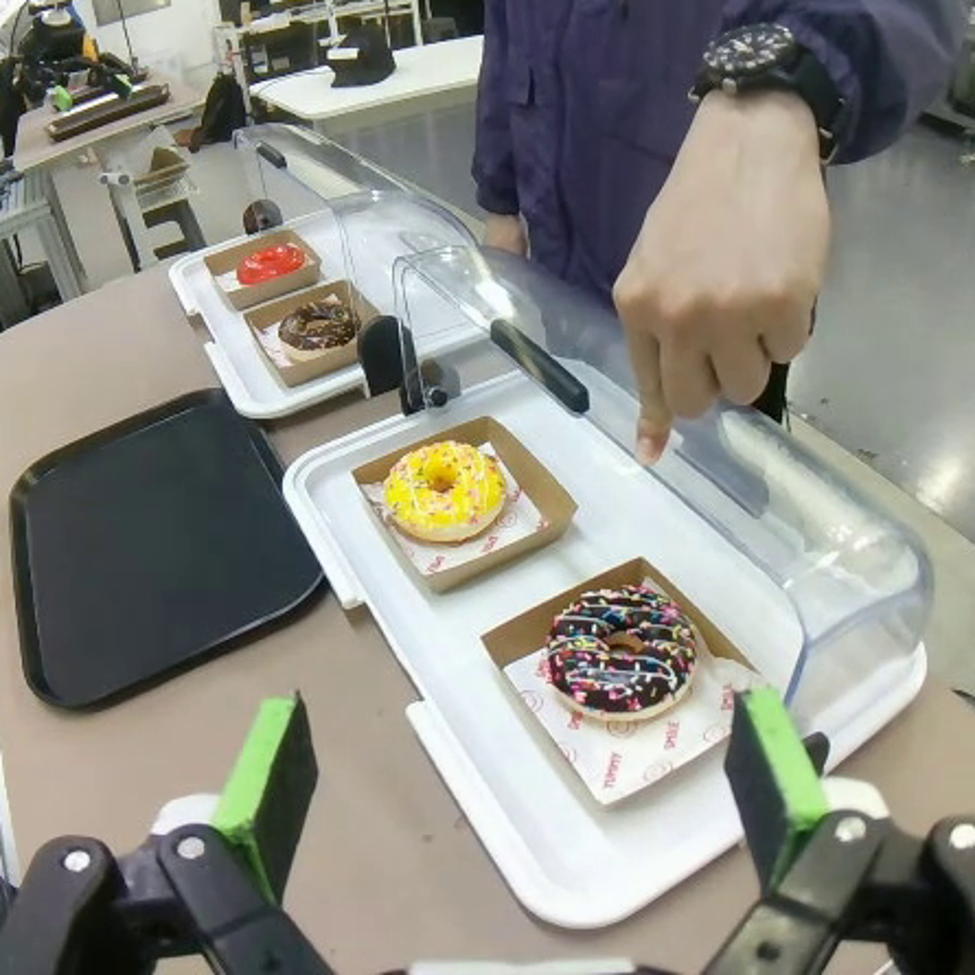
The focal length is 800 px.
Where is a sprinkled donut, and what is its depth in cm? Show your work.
Pixel: (623, 647)
Opposite edges: (548, 652), (695, 652)
Apparent size = 695 - 548 = 147 px
Real size ≈ 8.7 cm
Depth = focal length * real size / apparent size = 800 * 8.7 / 147 = 47.3 cm
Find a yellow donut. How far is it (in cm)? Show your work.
Pixel: (448, 487)
Opposite edges: (384, 492), (505, 492)
Apparent size = 505 - 384 = 121 px
Real size ≈ 8.9 cm
Depth = focal length * real size / apparent size = 800 * 8.9 / 121 = 58.8 cm
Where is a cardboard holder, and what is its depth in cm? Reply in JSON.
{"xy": [544, 491], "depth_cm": 58.0}
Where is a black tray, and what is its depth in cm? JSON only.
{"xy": [161, 548], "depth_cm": 63.3}
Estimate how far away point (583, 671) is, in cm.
45.1
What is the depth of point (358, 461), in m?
0.652
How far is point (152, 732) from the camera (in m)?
0.496
